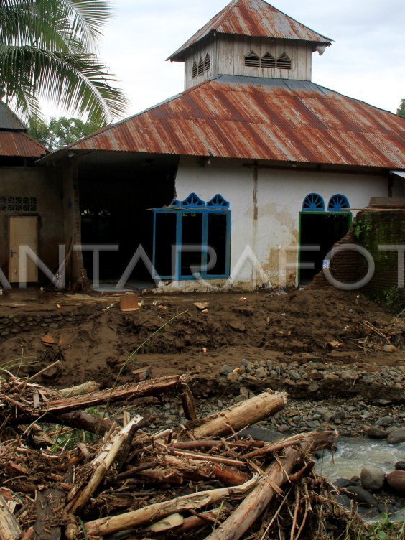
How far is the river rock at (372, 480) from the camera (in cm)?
633.6
